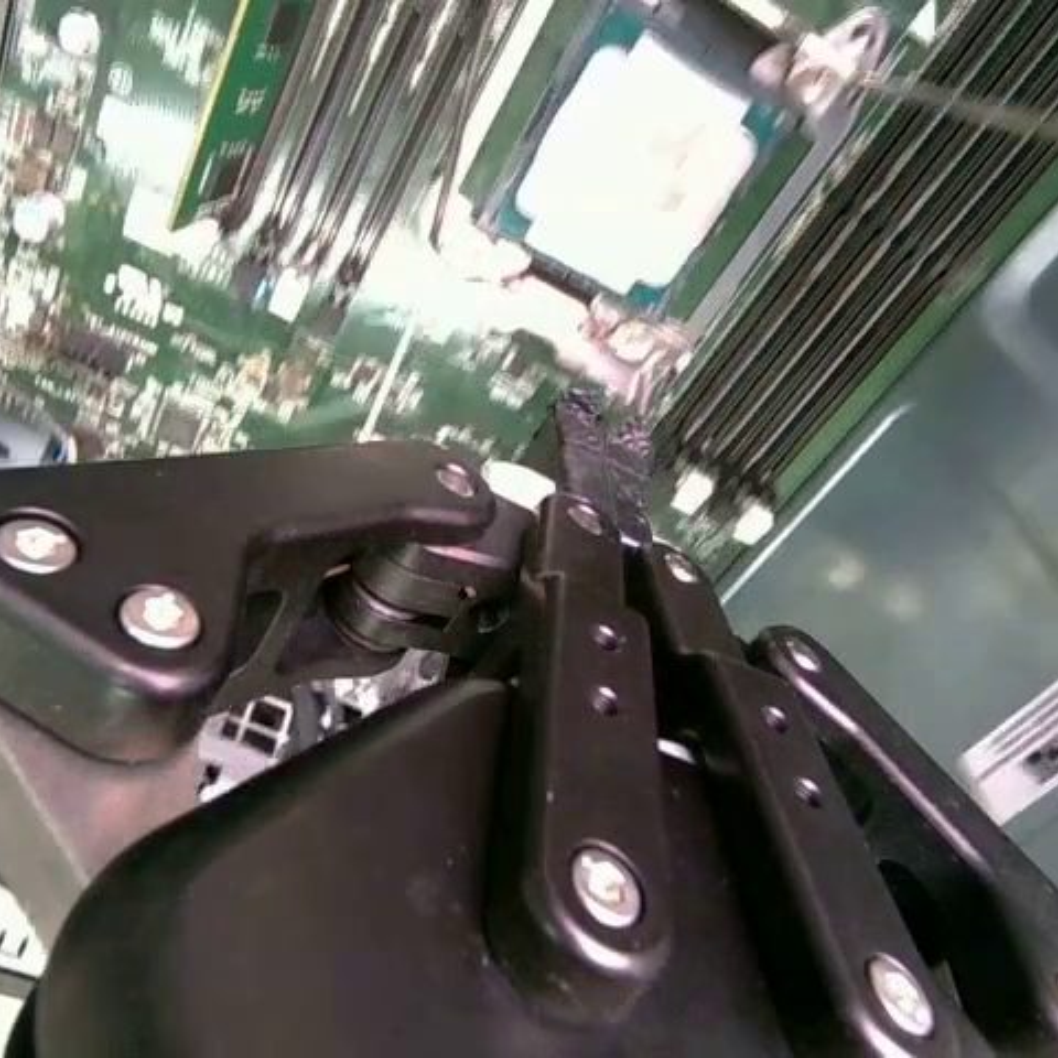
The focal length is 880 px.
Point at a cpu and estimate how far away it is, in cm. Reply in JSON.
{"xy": [671, 166], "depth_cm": 19.5}
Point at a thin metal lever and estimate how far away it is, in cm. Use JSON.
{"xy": [953, 93], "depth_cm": 19.0}
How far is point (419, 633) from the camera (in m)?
0.12
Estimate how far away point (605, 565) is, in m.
0.11
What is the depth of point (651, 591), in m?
0.12
